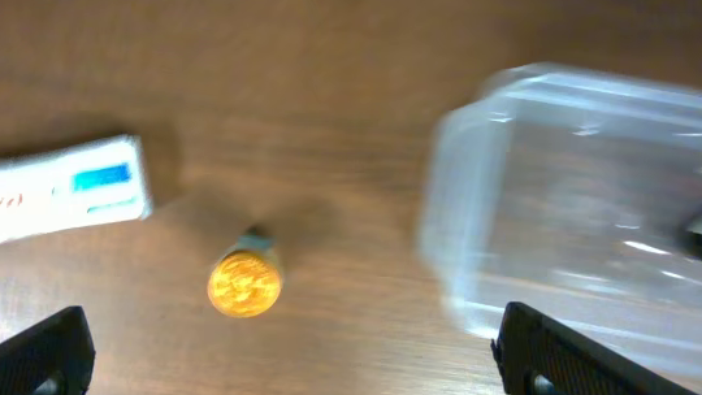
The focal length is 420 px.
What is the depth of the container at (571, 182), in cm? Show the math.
Real size ≈ 18.8 cm
Edges: (429, 186), (681, 231)
Size in pixels = sqrt((681 - 429)^2 + (231 - 186)^2) = 256 px
Distance = focal length * real size / size in pixels = 420 * 18.8 / 256 = 30.8 cm
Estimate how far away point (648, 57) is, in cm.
29.6
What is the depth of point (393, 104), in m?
0.295
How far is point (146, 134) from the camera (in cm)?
29.4
